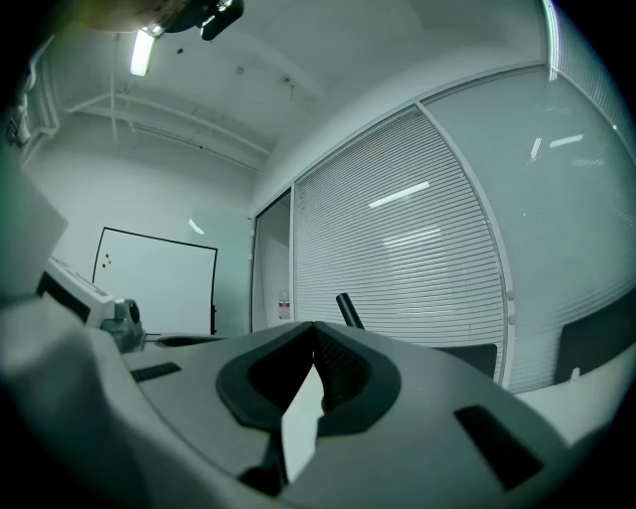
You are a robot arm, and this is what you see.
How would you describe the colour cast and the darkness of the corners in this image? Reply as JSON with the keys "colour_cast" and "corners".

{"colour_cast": "greenish", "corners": "dark, from the fisheye view"}

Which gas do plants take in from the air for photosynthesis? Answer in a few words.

Carbon dioxide.

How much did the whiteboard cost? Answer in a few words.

Can't tell from the photo.

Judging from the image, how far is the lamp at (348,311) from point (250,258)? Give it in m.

~1.73 m

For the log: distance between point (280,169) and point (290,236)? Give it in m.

~0.97 m

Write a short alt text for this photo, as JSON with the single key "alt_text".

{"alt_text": "Fisheye view past a gripper's jaws into a pale room with a whiteboard and a large window covered by blinds"}

